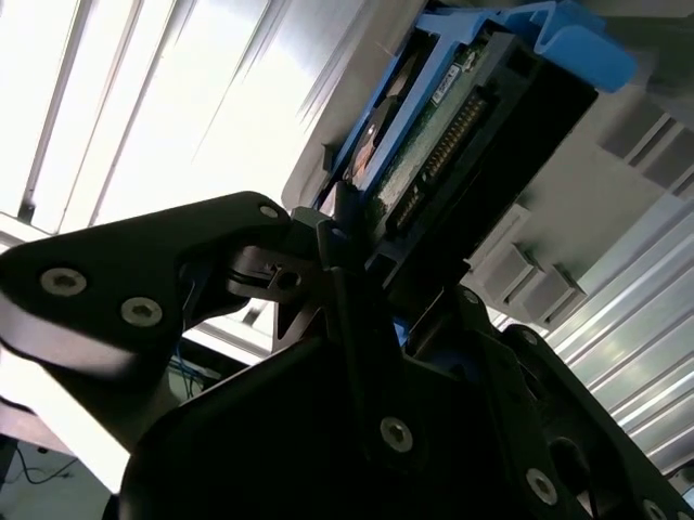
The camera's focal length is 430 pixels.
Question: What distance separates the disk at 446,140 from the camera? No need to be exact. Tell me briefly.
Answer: From the lens, the disk at 446,140 is about 11 cm away.

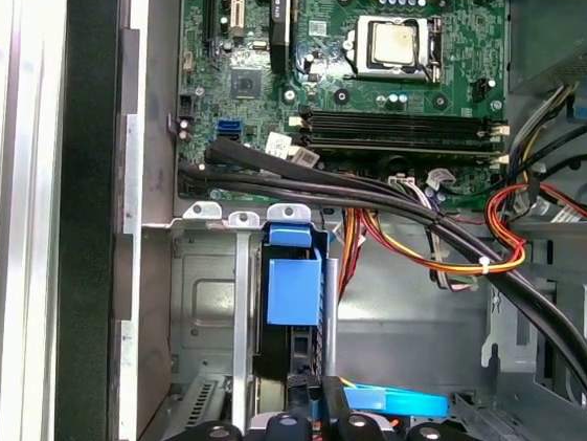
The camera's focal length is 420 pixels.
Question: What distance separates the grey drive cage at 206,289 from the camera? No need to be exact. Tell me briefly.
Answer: From the lens, the grey drive cage at 206,289 is about 31 cm away.

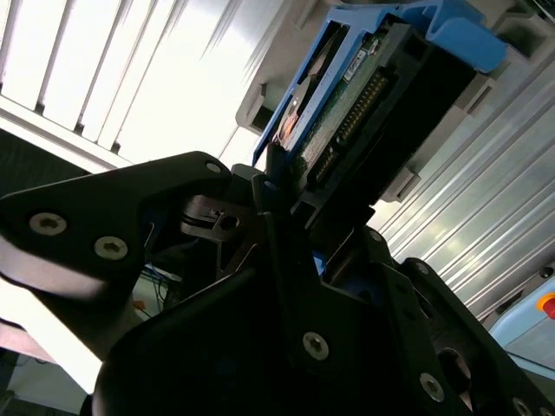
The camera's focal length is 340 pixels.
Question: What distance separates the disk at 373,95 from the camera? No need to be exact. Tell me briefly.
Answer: From the lens, the disk at 373,95 is about 10 cm away.

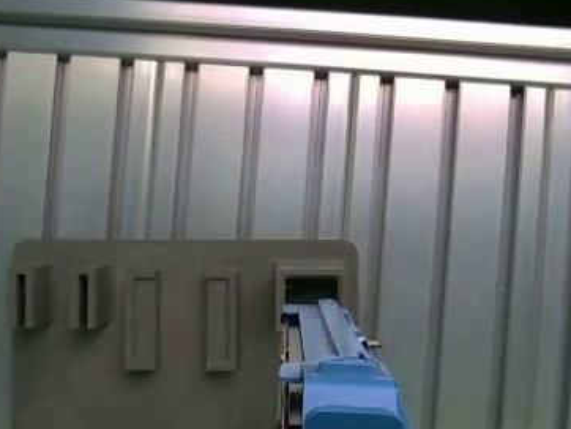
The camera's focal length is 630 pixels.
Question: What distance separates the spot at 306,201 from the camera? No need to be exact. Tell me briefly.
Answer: From the lens, the spot at 306,201 is about 38 cm away.

